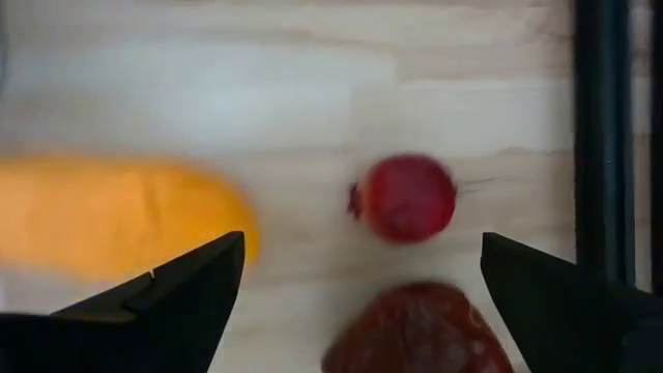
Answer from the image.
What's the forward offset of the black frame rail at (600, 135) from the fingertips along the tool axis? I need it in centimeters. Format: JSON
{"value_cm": 10.1}
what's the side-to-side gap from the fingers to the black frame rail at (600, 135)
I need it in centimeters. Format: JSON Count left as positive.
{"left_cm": -14.9}
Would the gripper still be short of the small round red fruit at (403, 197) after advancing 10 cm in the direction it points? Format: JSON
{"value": false}
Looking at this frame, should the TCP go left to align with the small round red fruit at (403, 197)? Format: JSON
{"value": false}
